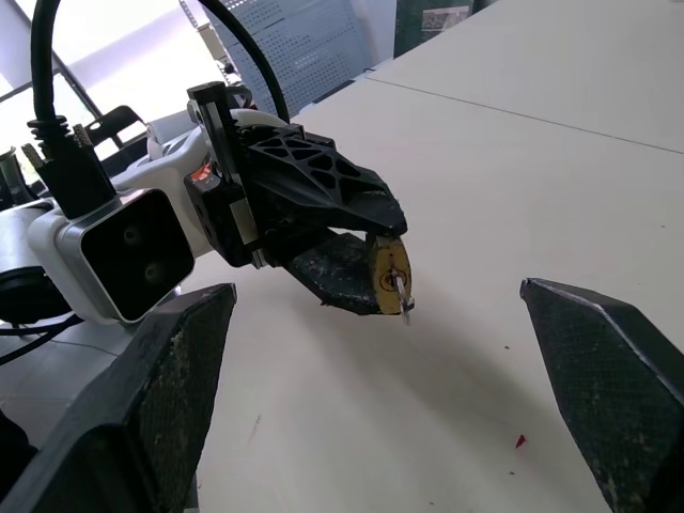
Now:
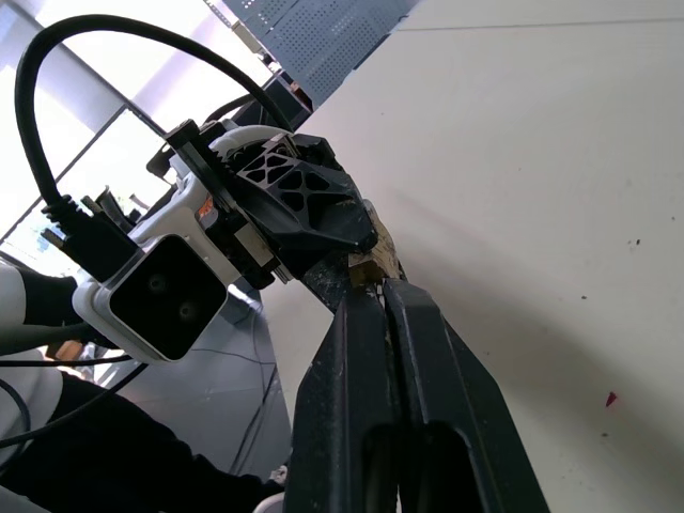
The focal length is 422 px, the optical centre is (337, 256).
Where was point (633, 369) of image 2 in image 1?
[542, 417]
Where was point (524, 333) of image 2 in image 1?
[449, 373]
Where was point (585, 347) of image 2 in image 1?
[503, 393]
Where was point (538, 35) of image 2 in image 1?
[491, 117]
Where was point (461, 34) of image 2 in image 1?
[423, 98]
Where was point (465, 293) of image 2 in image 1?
[398, 327]
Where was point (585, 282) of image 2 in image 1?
[509, 335]
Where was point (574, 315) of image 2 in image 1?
[496, 363]
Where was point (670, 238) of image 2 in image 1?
hidden
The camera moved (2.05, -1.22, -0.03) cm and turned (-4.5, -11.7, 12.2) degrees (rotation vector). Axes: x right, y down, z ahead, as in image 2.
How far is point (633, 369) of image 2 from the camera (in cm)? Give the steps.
In image 1: (542, 417)
Lens distortion: small
Without the rotation = (542, 417) rotated by (4.5, 11.7, -12.2) degrees = (686, 338)
Disparity in x = 686 − 633 = 53 px
Pixels from centre = 686 − 337 = 349 px
Depth = (focal length × move right − pixels from centre × move ahead) / disparity = (422 × 2.05 − 349 × (-0.03)) / 53 = (865.1 − (-10.47)) / 53 = 875.57 / 53 = 16.5 cm
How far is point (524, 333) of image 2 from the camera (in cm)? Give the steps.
In image 1: (449, 373)
Lens distortion: small
Without the rotation = (449, 373) rotated by (4.5, 11.7, -12.2) degrees = (566, 309)
Disparity in x = 566 − 524 = 42 px
Pixels from centre = 566 − 337 = 229 px
Depth = (focal length × move right − pixels from centre × move ahead) / disparity = (422 × 2.05 − 229 × (-0.03)) / 42 = (865.1 − (-6.87)) / 42 = 871.97 / 42 = 20.8 cm
